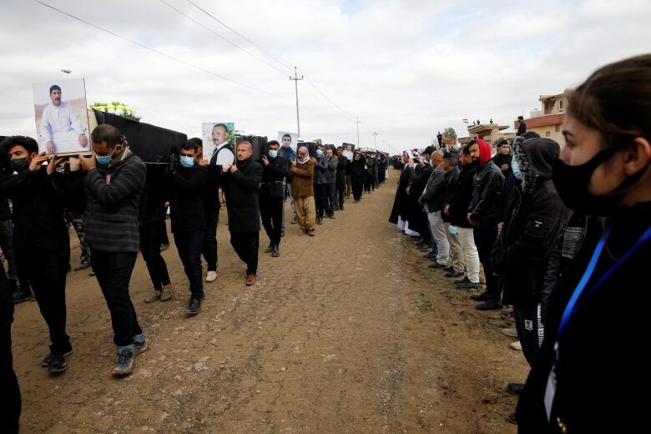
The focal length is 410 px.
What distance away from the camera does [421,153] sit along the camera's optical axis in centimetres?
1230

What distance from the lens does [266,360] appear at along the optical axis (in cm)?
370

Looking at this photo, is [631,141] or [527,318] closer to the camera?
[631,141]

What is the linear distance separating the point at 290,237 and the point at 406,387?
6.62 m

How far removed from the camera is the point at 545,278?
2844 millimetres

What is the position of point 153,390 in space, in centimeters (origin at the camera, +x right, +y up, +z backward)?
(-136, -137, -324)

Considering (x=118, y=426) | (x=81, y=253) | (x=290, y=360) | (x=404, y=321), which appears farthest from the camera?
(x=81, y=253)

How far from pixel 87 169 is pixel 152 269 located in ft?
6.57

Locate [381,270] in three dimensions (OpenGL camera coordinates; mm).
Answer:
(909, -882, -6711)

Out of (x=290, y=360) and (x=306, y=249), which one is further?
(x=306, y=249)

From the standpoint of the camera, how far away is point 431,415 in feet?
9.51

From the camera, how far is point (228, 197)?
5871 mm

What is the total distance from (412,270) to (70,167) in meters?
5.02

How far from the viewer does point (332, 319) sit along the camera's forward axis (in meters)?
4.63

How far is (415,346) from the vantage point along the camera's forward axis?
13.0ft

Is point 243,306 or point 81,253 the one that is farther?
point 81,253

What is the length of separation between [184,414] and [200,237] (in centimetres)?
242

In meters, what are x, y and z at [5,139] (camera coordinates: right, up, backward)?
(-2.85, 0.69, -3.65)

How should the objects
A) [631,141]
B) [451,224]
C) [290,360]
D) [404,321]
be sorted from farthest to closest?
[451,224]
[404,321]
[290,360]
[631,141]

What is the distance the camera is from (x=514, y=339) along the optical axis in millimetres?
4094

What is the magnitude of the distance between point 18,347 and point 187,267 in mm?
1780

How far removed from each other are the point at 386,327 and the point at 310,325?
0.82 m

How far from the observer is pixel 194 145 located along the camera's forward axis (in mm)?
5004
